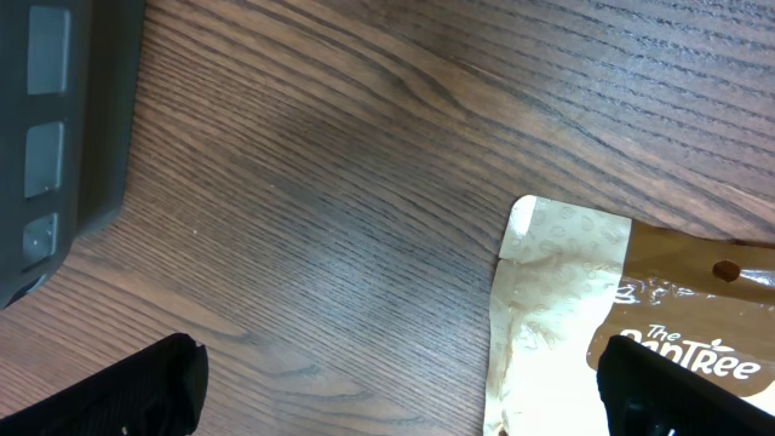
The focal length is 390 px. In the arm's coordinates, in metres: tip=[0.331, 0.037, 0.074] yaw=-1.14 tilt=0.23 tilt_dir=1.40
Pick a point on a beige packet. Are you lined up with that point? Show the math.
Beige packet: at (603, 276)
Where the gripper would land: (423, 239)
Gap right in the picture ~ 0.069 m
Gap up in the picture ~ -0.004 m
Picture right, in the arm's axes = (cos(yaw), sin(yaw)) = (cos(-1.14), sin(-1.14)) = (0.418, -0.909)
Picture up, in the arm's axes = (-sin(yaw), cos(yaw)) = (0.909, 0.418)
Move = gap right * picture right + gap up * picture up = 0.069 * (0.418, -0.909) + (-0.004) * (0.909, 0.418) = (0.025, -0.064) m
New position = tip + move = (0.331, 0.037) + (0.025, -0.064) = (0.356, -0.027) m
Distance to move = sqrt(0.025**2 + (-0.064)**2) = 0.069 m
Lined up (within 0.02 m)? 0.069 >= 0.02, so no
